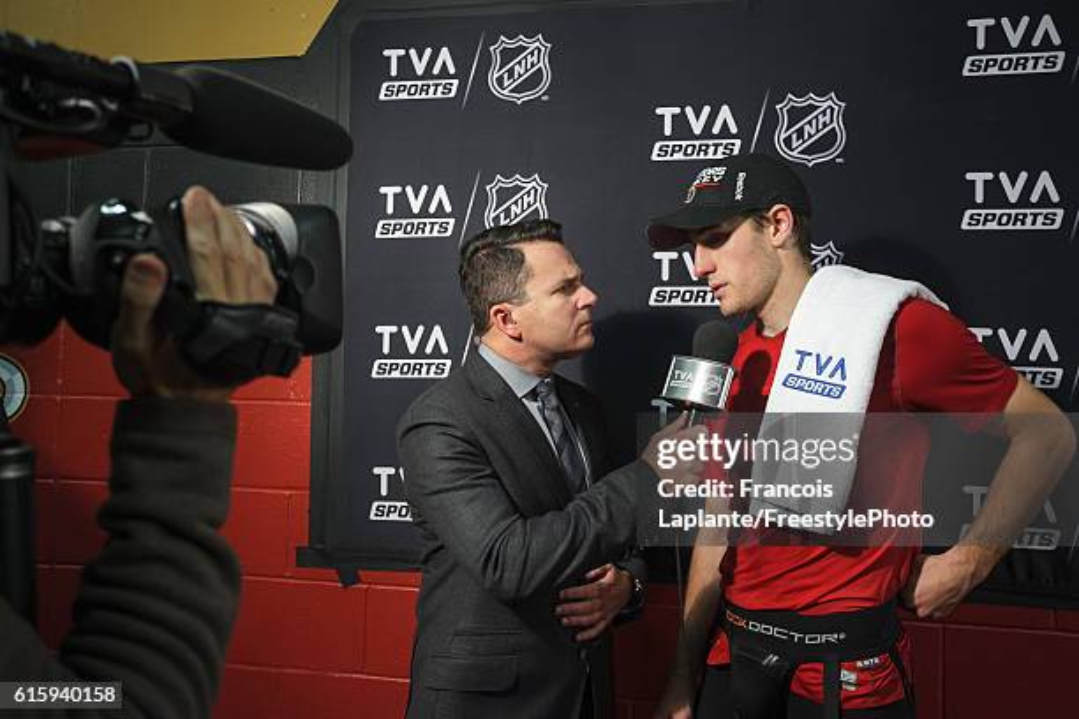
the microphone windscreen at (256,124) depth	4.6 feet
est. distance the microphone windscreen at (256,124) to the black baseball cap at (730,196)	3.2 feet
